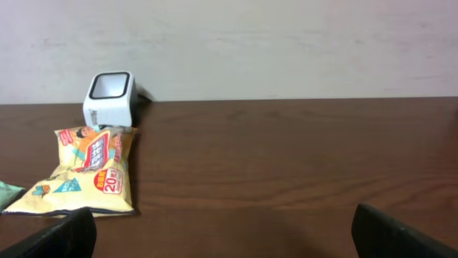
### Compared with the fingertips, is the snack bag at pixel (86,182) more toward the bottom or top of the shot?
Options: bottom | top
top

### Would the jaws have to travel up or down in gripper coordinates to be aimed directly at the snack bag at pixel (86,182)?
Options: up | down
down

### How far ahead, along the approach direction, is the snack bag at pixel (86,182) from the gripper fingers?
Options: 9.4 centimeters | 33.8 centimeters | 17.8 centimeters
17.8 centimeters

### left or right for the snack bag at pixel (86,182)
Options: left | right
left

